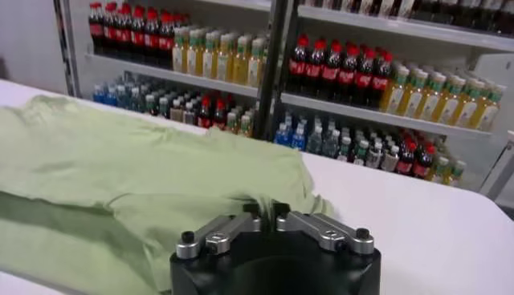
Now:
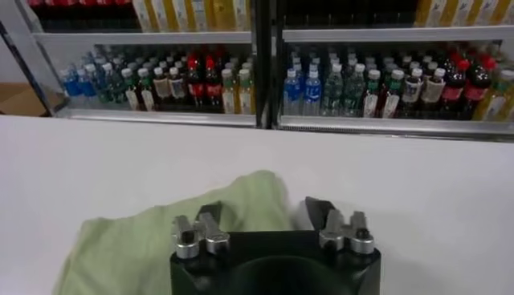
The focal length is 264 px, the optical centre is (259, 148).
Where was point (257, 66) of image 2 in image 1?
[256, 117]
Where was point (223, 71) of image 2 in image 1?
[229, 114]
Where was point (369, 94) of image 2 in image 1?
[340, 155]
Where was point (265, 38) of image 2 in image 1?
[267, 98]
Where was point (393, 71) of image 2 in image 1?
[361, 141]
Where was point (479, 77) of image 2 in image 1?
[424, 158]
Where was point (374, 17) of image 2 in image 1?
[350, 98]
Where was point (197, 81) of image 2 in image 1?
[206, 117]
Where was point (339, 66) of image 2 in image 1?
[320, 129]
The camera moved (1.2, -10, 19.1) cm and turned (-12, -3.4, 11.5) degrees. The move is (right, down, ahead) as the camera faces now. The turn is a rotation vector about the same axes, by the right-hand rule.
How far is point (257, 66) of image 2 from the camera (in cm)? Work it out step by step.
Match in image 1: (256, 117)
Lens distortion: small
Without the rotation = (256, 117) rotated by (12, 3.4, -11.5) degrees = (260, 59)
Parallax in y = 59 - 66 = -7 px, too small to triangulate
Depth ≈ 89.3 cm
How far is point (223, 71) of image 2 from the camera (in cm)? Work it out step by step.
Match in image 1: (229, 114)
Lens distortion: small
Without the rotation = (229, 114) rotated by (12, 3.4, -11.5) degrees = (232, 62)
Parallax in x = 232 - 223 = 9 px, too small to triangulate
Depth ≈ 103.5 cm
